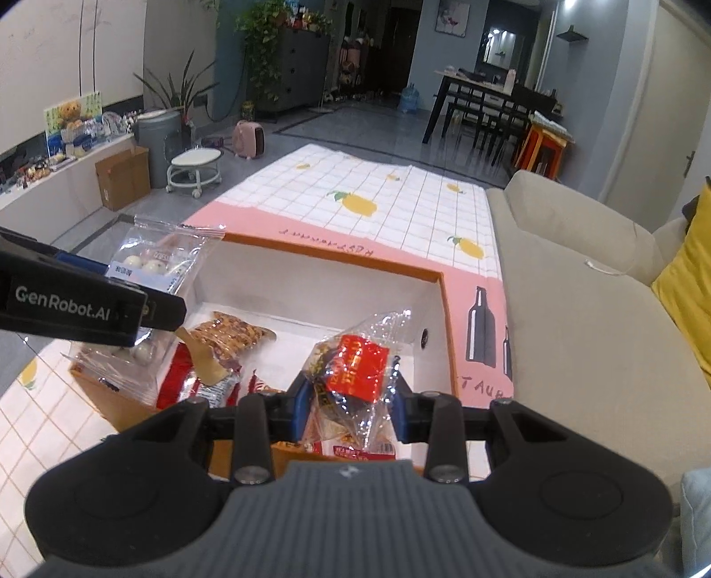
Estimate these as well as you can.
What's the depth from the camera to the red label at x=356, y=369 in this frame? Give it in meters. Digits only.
0.124
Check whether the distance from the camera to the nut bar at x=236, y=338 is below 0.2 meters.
No.
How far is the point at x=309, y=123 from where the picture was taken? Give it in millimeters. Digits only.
2842
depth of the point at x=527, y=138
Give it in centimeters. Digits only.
219.8
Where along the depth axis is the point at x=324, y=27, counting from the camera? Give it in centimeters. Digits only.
276.9
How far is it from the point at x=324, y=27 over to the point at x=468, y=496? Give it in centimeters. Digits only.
410.3
